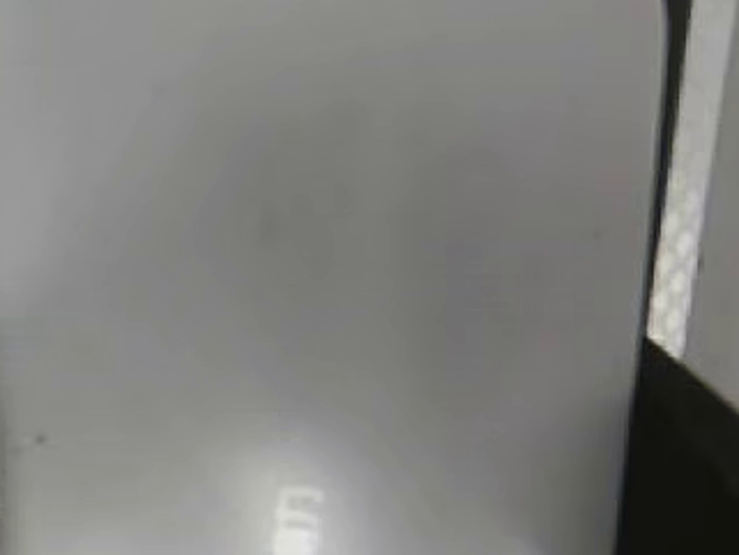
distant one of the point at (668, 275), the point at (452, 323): point at (668, 275)
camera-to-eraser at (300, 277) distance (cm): 10.0
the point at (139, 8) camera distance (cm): 9.2
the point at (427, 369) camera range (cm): 10.4
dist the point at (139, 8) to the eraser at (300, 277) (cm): 2.7
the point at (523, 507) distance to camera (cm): 10.9
